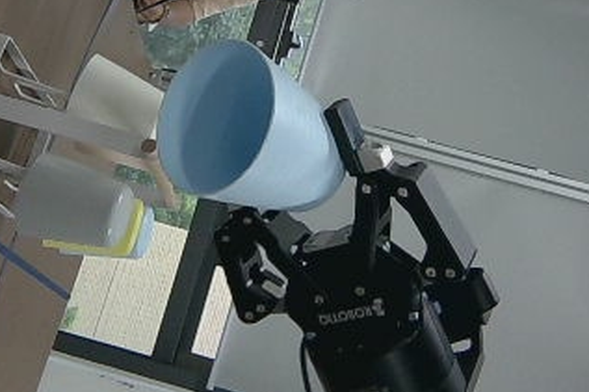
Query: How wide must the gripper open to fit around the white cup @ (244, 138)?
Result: 10.4 centimeters
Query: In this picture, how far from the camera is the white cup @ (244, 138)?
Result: 46.9 centimeters
